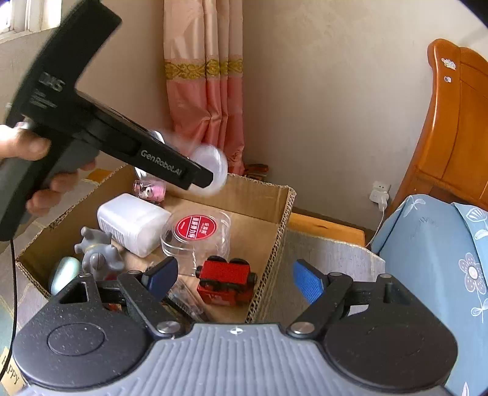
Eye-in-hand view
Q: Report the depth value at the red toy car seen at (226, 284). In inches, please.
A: 7.2 in
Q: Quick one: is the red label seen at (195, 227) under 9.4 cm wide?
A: yes
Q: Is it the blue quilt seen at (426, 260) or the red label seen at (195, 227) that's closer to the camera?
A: the red label
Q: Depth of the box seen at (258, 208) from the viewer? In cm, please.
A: 31.3 cm
